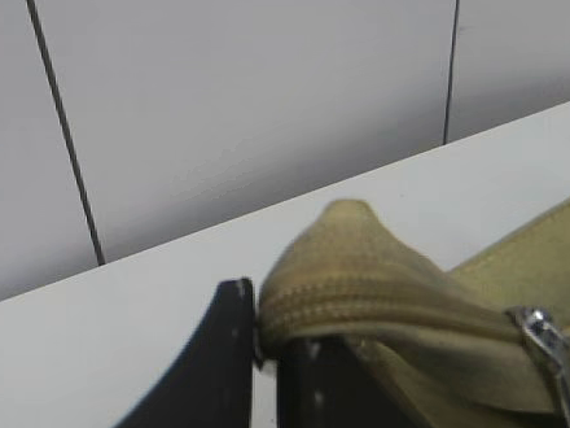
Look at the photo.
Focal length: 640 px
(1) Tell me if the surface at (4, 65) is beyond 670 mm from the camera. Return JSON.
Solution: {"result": false}
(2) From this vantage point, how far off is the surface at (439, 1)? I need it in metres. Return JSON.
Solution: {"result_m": 0.580}
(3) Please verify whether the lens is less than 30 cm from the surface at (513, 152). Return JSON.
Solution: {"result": false}
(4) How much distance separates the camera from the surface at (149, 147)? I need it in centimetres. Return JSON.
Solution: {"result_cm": 50.2}
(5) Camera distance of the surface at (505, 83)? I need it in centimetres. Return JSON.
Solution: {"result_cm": 68.6}
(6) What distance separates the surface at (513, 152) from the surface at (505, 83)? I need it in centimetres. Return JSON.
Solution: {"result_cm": 12.2}
